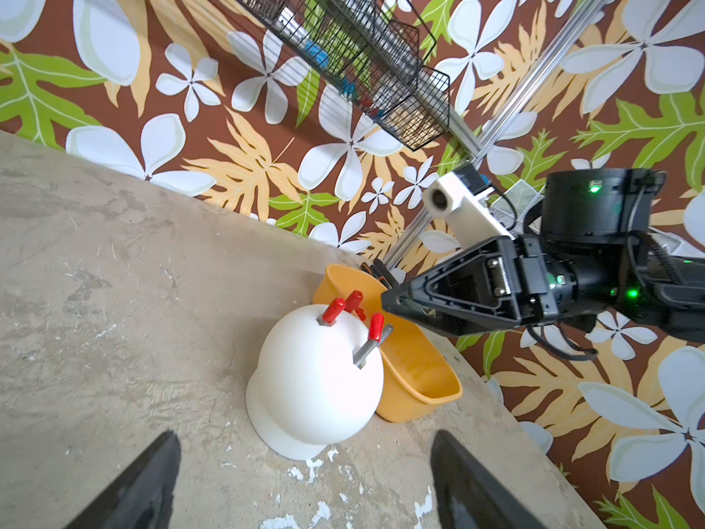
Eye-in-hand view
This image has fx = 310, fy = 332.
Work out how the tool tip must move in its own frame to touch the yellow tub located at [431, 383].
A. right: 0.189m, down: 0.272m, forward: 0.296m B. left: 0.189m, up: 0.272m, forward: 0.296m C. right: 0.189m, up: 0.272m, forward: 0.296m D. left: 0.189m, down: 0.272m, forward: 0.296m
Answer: A
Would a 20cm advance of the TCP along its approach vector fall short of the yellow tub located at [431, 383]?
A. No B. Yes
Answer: B
